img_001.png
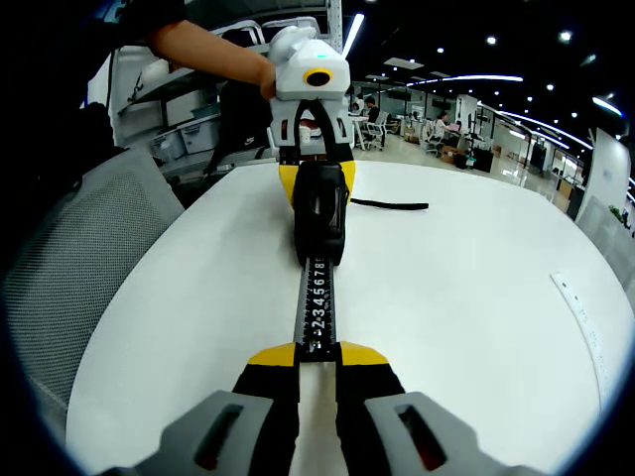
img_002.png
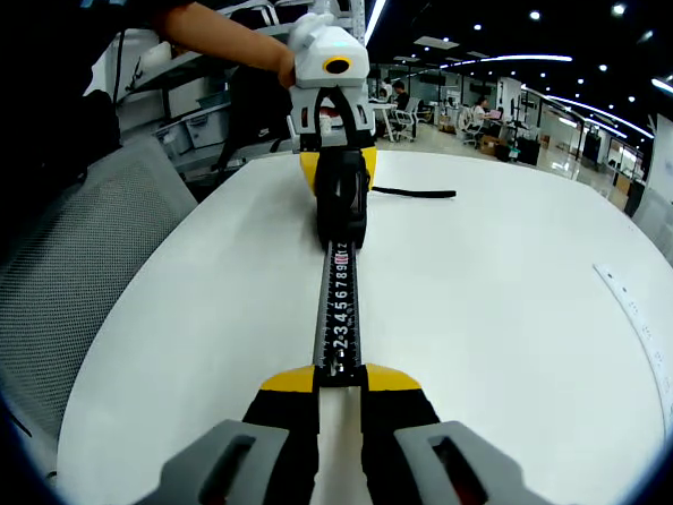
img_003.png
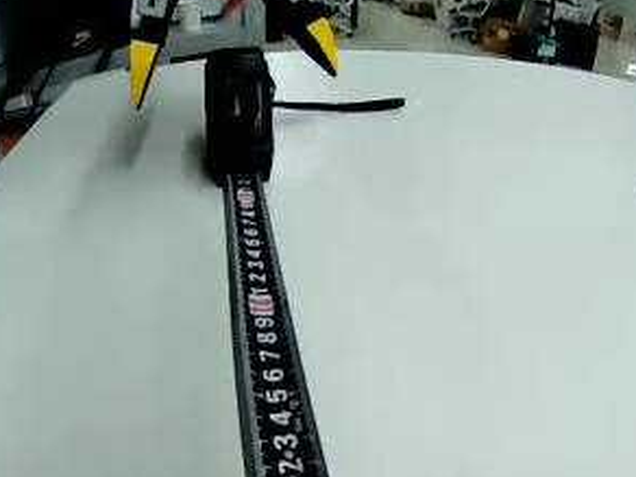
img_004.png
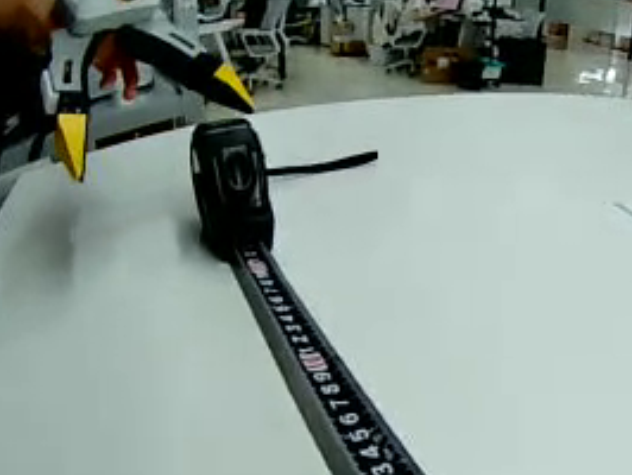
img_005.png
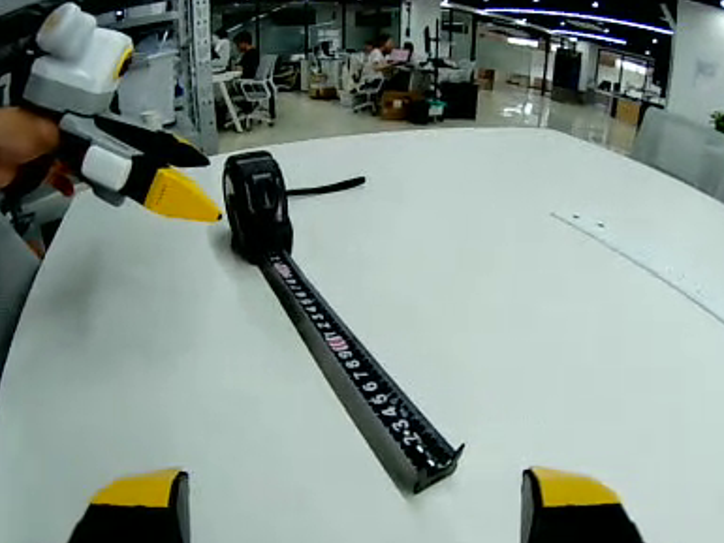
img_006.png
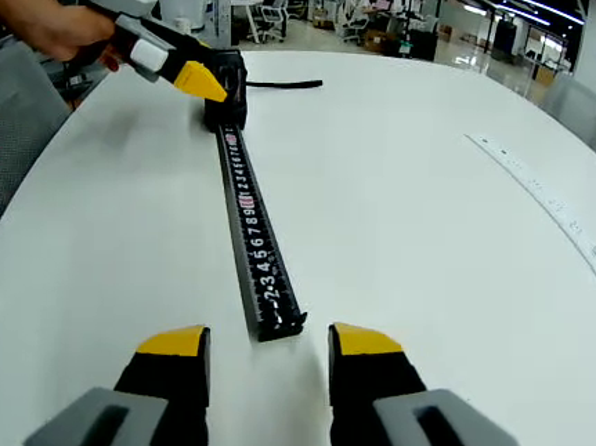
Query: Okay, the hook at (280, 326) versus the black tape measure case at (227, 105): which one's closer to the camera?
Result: the hook
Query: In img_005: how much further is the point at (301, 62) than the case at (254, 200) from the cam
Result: about 214.7 in
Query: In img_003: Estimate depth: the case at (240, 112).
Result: about 11.4 in
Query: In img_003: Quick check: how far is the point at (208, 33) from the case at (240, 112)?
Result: about 34.6 in
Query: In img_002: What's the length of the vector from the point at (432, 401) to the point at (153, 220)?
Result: about 15.2 in
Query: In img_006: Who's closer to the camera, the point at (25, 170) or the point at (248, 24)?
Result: the point at (25, 170)
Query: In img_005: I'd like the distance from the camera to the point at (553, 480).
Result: about 3.3 in
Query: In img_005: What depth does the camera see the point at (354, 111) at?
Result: about 200.9 in
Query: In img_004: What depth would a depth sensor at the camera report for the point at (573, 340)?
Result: about 9.8 in
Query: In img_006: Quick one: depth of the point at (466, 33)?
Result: about 172.0 in
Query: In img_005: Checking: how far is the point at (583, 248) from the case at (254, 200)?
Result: about 13.1 in
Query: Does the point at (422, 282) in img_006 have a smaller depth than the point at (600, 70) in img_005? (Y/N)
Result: Y
